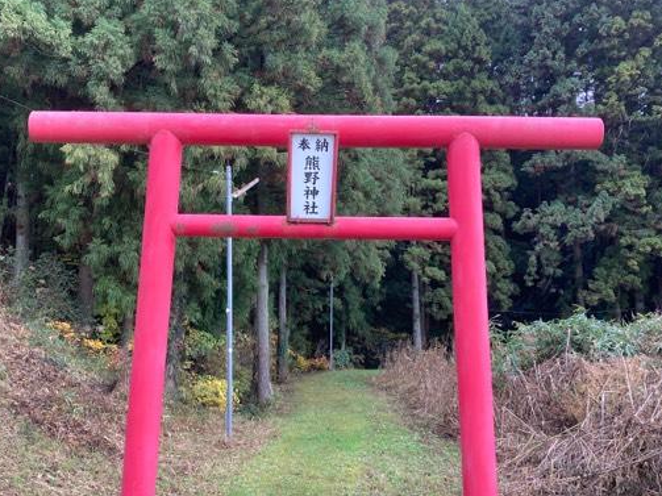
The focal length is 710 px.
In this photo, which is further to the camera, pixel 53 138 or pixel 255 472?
pixel 255 472

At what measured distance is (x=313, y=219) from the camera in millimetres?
5041

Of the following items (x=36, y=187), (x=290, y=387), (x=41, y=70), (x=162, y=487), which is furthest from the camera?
(x=290, y=387)

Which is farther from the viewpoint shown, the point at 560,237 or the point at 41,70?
the point at 560,237

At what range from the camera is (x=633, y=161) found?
73.7ft

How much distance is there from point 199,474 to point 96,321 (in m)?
5.56

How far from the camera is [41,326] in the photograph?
36.3ft

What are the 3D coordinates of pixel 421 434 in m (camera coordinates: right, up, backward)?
(1.40, -2.90, -10.96)

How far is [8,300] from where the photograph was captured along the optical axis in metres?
11.8

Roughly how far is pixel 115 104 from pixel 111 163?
87cm

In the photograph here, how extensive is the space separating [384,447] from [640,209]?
14869 millimetres

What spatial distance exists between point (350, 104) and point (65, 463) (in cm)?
841

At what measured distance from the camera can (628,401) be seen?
254 inches

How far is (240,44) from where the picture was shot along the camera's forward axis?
39.4ft

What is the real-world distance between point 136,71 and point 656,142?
17494 millimetres

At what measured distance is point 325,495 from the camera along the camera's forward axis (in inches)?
275

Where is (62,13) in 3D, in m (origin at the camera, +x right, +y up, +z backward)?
(-3.93, 3.43, -10.30)

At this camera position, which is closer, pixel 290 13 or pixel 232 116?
pixel 232 116

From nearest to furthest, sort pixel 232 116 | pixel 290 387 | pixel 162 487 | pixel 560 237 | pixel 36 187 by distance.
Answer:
pixel 232 116 → pixel 162 487 → pixel 36 187 → pixel 290 387 → pixel 560 237

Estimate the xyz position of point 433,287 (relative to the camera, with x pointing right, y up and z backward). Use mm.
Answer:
(3436, -1328, -23866)

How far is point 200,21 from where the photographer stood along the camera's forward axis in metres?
10.6

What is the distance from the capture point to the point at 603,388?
7065 mm

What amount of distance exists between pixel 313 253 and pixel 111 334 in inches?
199
